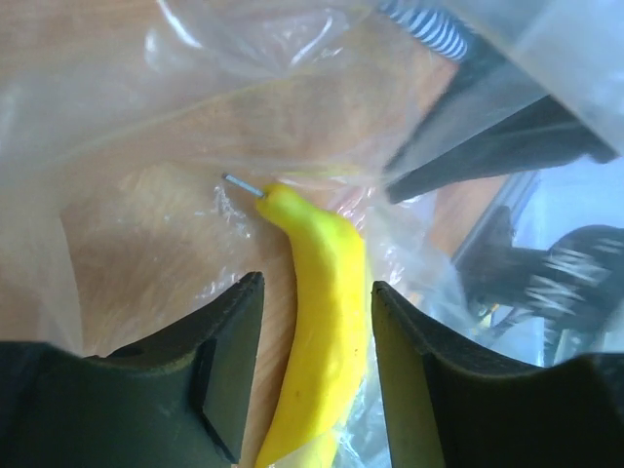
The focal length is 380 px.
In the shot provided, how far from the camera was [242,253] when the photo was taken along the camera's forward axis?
0.171 m

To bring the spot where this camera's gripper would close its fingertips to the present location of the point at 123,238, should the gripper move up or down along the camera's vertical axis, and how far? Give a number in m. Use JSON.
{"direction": "up", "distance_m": 0.018}

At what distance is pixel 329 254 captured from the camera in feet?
0.567

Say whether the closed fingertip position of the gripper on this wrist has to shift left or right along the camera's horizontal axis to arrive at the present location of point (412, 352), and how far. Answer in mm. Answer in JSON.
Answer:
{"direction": "right", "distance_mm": 22}

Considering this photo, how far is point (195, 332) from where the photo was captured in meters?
0.087

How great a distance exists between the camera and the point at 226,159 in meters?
0.160

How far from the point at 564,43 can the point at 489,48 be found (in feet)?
0.067

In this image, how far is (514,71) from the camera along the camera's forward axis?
11.7 cm

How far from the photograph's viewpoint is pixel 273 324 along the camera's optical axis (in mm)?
190

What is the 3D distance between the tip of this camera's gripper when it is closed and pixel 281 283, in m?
0.046

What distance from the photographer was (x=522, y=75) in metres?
0.117

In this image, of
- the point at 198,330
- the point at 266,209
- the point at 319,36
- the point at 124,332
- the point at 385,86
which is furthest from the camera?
the point at 385,86

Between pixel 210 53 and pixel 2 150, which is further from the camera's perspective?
pixel 210 53

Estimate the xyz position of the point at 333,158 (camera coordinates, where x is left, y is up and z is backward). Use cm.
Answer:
(-0.9, 4.4, -21.3)

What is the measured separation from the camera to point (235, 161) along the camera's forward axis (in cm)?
16.3

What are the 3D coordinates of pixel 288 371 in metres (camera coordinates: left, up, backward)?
(0.015, -0.067, -0.190)

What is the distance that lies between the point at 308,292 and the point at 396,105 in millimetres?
149

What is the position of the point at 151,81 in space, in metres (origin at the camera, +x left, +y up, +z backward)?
(0.058, 0.055, -0.133)

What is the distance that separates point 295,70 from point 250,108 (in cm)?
3.6

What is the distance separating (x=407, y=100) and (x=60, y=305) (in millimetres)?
238

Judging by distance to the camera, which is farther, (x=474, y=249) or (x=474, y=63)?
(x=474, y=249)

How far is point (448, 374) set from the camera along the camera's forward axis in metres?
0.061

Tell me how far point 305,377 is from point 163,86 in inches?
5.43

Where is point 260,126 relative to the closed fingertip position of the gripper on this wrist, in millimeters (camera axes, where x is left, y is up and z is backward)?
(25, 69, -23)

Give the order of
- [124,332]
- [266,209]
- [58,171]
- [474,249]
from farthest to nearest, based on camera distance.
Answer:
[474,249] > [266,209] > [124,332] > [58,171]

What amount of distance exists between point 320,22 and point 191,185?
113mm

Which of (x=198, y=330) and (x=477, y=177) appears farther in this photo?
(x=477, y=177)
